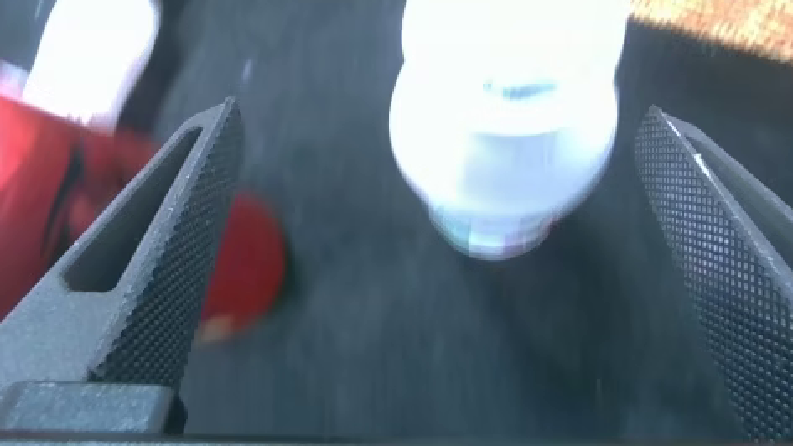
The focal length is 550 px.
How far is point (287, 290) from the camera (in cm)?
21.3
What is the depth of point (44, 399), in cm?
6.1
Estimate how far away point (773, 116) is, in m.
0.20
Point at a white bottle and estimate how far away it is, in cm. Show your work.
Pixel: (103, 25)
Opposite edges: (52, 11), (151, 46)
Span in the image = √((151 − 52)² + (46 − 11)²) = 105 px
Actual span ≈ 4.3 cm
Depth = focal length × actual span ÷ span in the image = 550 × 4.3 ÷ 105 = 22.5 cm
